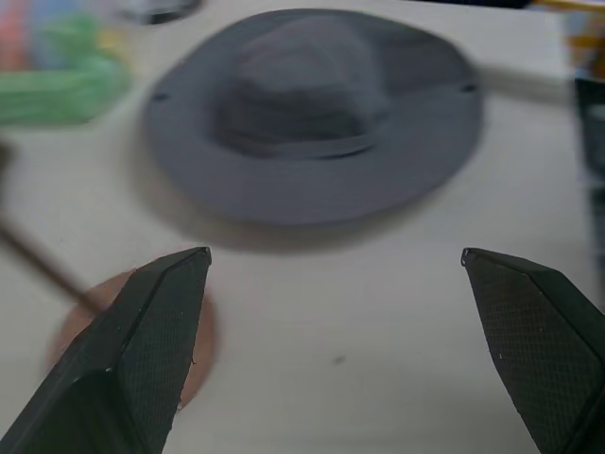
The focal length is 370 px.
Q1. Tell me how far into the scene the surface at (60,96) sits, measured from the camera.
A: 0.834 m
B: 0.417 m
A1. B

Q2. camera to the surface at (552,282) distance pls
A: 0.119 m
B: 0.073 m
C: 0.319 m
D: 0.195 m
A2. B

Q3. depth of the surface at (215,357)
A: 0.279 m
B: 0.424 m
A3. A

